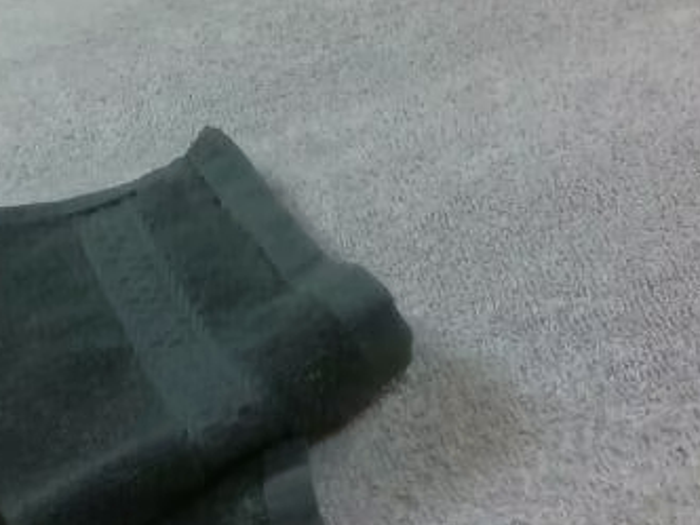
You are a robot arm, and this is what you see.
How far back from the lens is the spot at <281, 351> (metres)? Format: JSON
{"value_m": 0.344}

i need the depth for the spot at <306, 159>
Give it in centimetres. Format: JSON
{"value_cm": 45.3}

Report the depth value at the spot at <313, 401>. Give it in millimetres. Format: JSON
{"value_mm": 352}

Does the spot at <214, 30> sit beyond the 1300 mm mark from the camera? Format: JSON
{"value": false}

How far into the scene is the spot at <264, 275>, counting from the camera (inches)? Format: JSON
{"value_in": 14.4}

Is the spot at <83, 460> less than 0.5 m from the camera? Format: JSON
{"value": true}

